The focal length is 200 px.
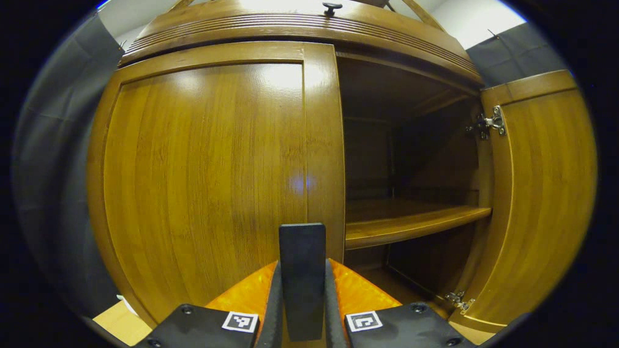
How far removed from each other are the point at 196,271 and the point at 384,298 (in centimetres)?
16.2

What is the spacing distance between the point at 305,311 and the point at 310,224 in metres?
0.080

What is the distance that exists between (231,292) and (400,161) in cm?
52.9

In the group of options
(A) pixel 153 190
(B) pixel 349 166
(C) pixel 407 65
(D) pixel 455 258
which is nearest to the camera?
(A) pixel 153 190

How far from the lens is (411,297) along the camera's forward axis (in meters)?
0.351

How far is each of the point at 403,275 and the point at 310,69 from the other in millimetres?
608

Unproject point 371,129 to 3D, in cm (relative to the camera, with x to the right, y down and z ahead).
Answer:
(18.3, -14.8, 53.9)

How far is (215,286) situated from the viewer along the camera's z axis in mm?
144

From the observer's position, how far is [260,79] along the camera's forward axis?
15.4cm

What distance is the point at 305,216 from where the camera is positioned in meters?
0.160

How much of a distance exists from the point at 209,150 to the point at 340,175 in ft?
0.374

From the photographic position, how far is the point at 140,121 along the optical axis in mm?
131

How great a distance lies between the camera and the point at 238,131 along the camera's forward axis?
0.151 metres

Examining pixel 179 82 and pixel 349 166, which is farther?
pixel 349 166

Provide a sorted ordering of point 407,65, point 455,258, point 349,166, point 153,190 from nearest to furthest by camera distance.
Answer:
point 153,190 < point 407,65 < point 455,258 < point 349,166

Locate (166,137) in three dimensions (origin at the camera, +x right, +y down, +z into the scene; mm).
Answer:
(-127, -37, 138)

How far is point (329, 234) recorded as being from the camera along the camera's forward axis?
6.44 inches

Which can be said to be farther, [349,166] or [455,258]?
[349,166]

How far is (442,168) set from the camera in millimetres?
347

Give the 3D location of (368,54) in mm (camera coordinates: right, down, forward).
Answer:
(74, -164, 189)

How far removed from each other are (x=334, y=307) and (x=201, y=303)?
0.162 m

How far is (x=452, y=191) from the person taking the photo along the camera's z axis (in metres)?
0.316

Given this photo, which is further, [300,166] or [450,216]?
[450,216]
